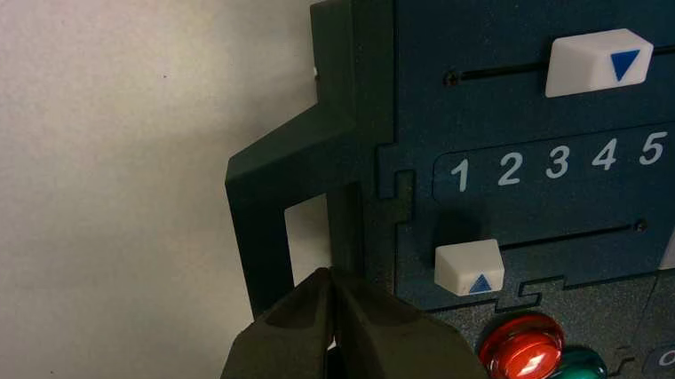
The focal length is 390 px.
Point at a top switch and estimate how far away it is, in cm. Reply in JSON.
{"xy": [598, 59], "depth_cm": 8.5}
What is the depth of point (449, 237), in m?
0.117
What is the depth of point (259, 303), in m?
0.121
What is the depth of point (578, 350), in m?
0.148
